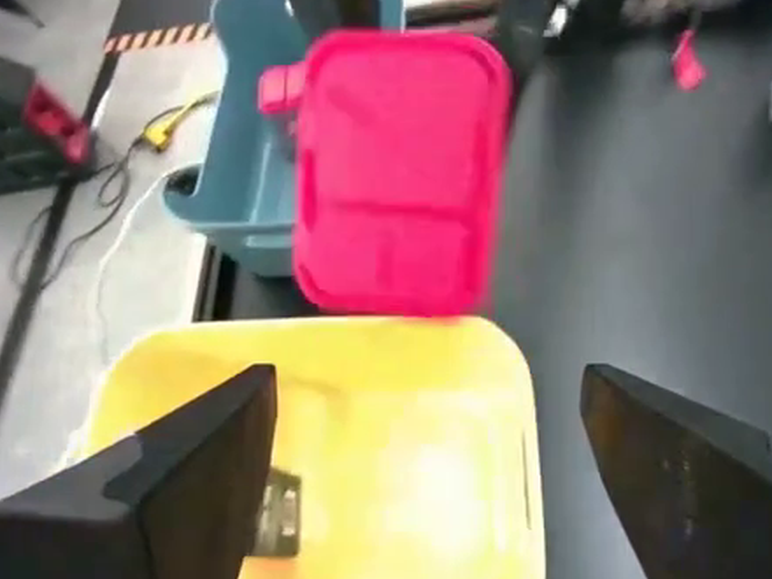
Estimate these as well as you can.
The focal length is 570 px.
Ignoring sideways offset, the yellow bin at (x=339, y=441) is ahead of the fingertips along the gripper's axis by 27.6 cm.
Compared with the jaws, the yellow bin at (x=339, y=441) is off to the left.
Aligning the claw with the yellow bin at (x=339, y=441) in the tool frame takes 4.3 cm left and 20.6 cm down.
